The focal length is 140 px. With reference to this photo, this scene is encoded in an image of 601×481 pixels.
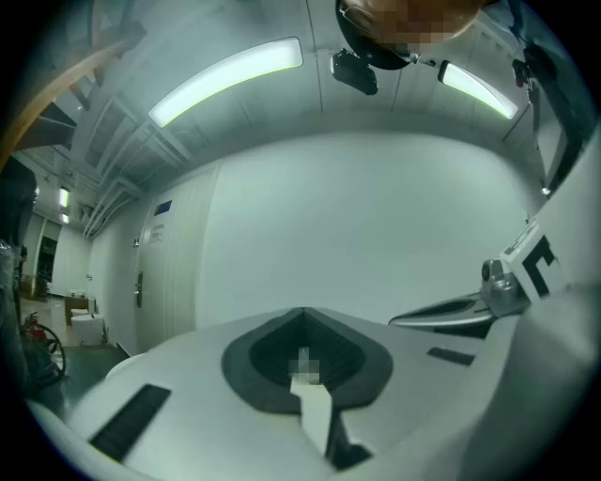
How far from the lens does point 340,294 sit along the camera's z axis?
0.571 m

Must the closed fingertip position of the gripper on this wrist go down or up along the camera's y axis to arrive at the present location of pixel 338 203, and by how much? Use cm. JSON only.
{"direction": "up", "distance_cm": 23.6}

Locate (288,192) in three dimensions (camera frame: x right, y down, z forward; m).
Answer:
(-0.066, -0.261, 0.741)

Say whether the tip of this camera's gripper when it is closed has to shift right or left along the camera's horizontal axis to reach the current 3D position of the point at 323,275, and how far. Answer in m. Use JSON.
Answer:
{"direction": "right", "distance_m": 0.090}

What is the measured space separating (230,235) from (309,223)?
1.427 ft

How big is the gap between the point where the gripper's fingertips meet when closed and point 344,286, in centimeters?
51.9

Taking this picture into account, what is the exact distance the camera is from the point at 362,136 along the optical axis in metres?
0.757

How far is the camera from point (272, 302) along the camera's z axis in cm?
60.7

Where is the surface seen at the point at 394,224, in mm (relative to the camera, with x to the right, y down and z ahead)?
(443, -77, 596)

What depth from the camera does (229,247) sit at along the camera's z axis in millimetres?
714

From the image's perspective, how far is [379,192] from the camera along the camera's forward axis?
0.646 meters

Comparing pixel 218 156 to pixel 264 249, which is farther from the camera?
pixel 218 156

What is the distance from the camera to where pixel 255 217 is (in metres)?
0.735

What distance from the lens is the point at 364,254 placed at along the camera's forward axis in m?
0.592

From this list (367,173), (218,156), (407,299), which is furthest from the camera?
(218,156)

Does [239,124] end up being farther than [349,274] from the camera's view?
Yes

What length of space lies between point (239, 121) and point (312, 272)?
139.2 cm

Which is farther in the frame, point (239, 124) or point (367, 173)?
point (239, 124)

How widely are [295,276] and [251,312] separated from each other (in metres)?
0.276

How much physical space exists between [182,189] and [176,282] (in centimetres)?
73.2

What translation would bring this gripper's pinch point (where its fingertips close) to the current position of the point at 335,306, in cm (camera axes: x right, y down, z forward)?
(13.9, 22.9, 45.1)

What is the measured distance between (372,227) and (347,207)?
15.2 centimetres

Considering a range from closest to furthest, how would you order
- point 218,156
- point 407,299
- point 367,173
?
point 407,299 < point 367,173 < point 218,156

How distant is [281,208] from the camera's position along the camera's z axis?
0.723m

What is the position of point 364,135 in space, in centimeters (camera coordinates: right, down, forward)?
(41.7, -68.4, 75.7)

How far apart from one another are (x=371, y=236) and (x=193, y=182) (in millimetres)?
1270

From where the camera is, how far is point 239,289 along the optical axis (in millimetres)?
645
